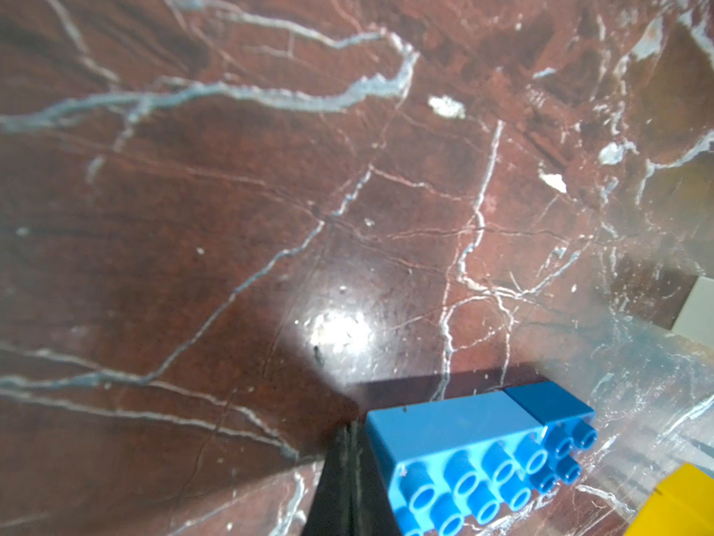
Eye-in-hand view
How far away does pixel (607, 90) sit from the point where this was shot (m)? Leave out the unit. Answer: 0.097
Between pixel (388, 283) and pixel (111, 357), which is at greater depth? Answer: pixel (388, 283)
Please tell me the depth of pixel (358, 160) as seen from the camera. Answer in m. Leave out the unit. Answer: 0.071
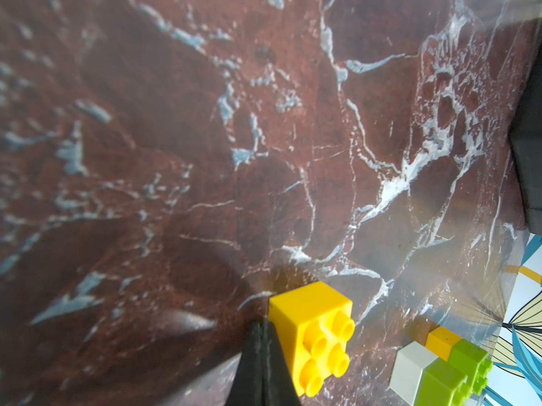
How far away does pixel (510, 337) sit from the point where this was shot (m)? Leave out the unit. Answer: 0.532
Between pixel (219, 253) and pixel (452, 116), which is at greater depth? Answer: pixel (452, 116)
Please tell me the depth of pixel (313, 262) as seen from the camera. Answer in m. Leave out the unit. Answer: 0.111
